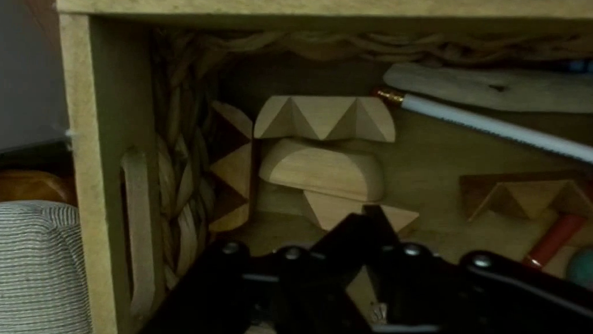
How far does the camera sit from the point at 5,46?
0.509m

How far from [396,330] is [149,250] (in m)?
0.129

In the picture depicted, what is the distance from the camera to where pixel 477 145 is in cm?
23.5

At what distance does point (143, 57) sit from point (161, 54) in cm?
1.5

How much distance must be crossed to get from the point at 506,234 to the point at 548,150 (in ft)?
0.185

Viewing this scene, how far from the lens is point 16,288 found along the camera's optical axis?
1.460ft

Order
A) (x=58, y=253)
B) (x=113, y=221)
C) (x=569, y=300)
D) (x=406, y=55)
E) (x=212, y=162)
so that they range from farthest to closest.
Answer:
(x=58, y=253)
(x=212, y=162)
(x=406, y=55)
(x=113, y=221)
(x=569, y=300)

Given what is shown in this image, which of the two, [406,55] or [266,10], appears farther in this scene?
[406,55]

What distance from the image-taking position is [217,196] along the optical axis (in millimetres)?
250

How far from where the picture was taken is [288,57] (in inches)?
9.44

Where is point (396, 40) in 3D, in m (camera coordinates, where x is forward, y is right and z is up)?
(0.187, 0.043, 0.055)

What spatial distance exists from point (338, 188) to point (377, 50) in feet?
0.239

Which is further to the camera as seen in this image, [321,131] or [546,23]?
[321,131]

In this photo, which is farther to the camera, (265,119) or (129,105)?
(265,119)

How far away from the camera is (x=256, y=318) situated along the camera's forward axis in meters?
0.100

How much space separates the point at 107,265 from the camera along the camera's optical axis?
0.159m

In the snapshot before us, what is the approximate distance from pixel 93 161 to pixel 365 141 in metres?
0.146

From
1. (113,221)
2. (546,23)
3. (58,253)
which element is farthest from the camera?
(58,253)

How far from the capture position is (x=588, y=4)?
12.3 cm

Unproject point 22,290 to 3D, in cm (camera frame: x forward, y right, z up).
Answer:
(44.5, -29.6, -13.3)

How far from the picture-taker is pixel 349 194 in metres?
0.226

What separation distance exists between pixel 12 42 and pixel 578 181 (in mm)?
598

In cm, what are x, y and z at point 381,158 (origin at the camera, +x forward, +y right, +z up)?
(24.4, 4.8, 0.5)
